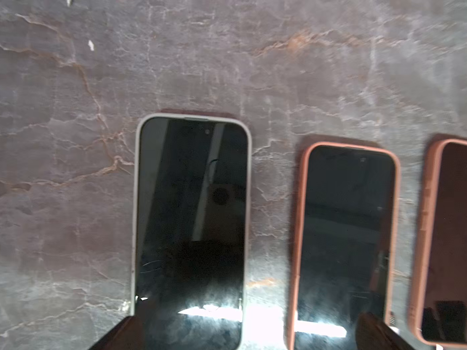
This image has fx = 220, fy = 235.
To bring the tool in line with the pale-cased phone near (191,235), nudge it left.
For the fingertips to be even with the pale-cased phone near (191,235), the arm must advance 6.1 cm.
